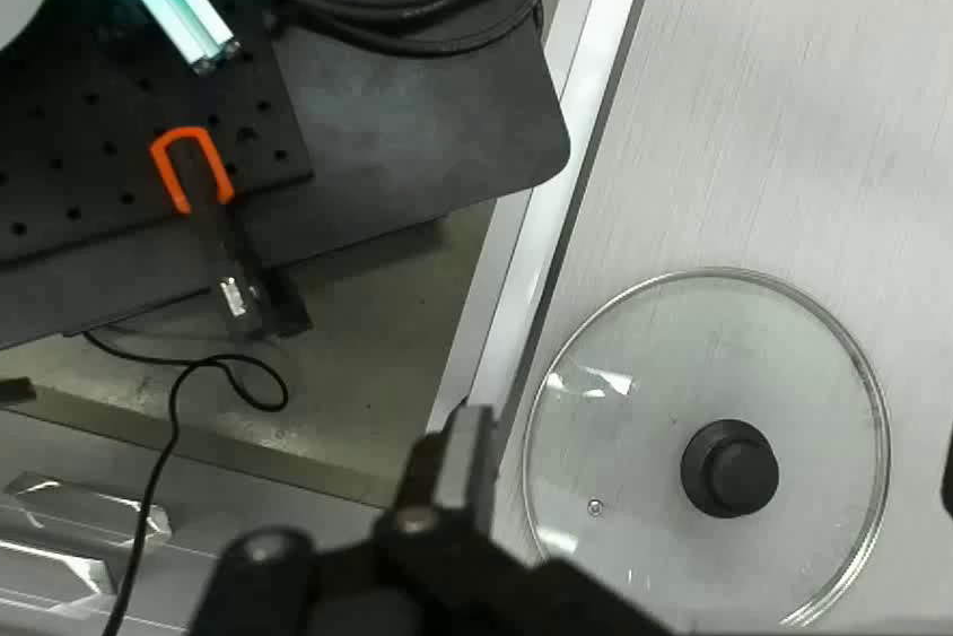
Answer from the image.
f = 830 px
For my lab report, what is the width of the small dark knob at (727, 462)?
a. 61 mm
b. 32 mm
a
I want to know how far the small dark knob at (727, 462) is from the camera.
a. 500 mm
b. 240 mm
a
